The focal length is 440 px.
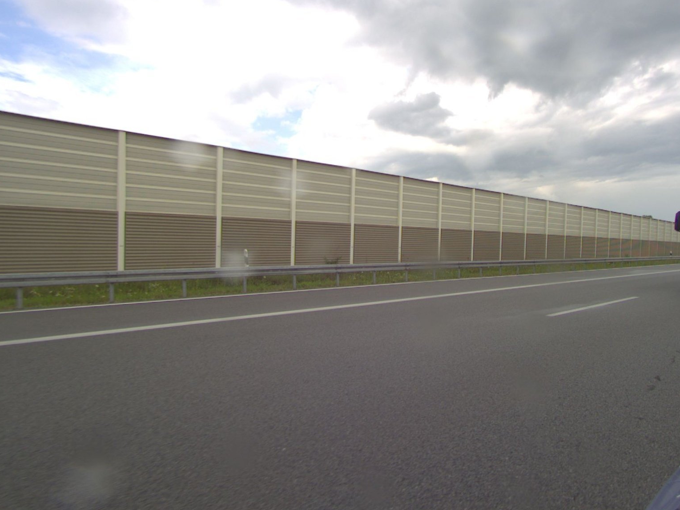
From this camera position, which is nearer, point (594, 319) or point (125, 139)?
point (594, 319)

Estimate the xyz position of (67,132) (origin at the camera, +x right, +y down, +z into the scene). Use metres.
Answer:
(-9.85, -4.26, 15.88)

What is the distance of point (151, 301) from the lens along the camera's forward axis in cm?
1145

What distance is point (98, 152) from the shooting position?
16.5m

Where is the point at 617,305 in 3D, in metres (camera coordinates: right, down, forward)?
(7.15, 1.24, 11.37)

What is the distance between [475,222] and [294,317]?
26.1 m

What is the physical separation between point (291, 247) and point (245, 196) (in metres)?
3.42

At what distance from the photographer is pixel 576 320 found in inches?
349

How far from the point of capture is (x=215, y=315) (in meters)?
9.29

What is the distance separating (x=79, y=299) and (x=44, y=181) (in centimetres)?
558

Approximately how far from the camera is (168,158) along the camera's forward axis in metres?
18.2

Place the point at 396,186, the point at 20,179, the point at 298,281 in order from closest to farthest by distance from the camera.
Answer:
the point at 20,179, the point at 298,281, the point at 396,186

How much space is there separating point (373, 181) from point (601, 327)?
61.4 feet

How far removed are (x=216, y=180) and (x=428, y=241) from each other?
1503 cm

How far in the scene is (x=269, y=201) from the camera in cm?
2140

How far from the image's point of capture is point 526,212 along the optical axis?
37529 mm

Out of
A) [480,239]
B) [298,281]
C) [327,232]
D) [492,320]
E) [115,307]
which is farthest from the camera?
[480,239]

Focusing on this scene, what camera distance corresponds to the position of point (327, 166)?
77.4ft

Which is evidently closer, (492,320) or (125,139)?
(492,320)

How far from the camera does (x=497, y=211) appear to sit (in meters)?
34.7

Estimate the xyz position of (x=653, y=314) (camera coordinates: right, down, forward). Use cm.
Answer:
(696, 126, 980)

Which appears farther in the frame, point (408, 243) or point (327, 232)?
point (408, 243)

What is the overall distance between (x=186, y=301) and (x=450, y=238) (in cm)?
2242
